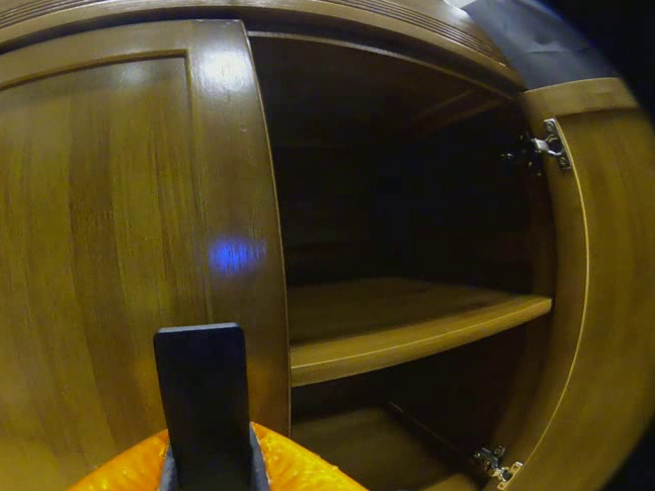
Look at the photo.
- depth from camera for the black upright handle at (203, 414)
Answer in a sentence.
- Its depth is about 90mm.
- Which is nearest the camera out of the spot at pixel (26, 303) and the spot at pixel (411, 162)? Tell me briefly.
- Looks like the spot at pixel (26, 303).
- Check whether the distance from the camera to the spot at pixel (171, 67) is below 180mm. Answer yes or no.
- Yes
- From this vantage point, how far off is the spot at pixel (183, 45)? Tell me briefly.
- Approximately 114mm.
- what depth is the spot at pixel (195, 46) at
Tell me briefly.
- Close to 116mm.
